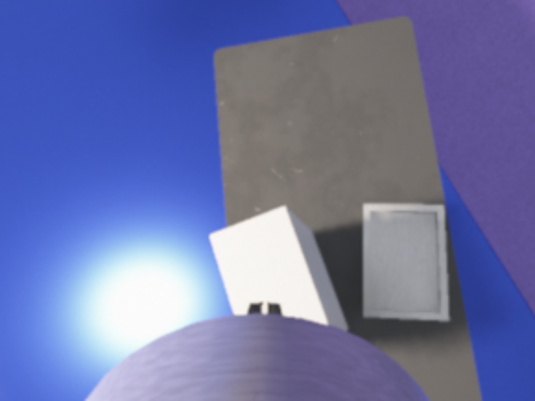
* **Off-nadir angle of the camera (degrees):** 14
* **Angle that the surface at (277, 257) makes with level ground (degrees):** 0
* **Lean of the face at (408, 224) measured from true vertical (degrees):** 90
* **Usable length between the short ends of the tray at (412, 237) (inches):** 3.8
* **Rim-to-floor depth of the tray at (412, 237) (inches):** 0.6
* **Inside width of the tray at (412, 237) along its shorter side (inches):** 2.6
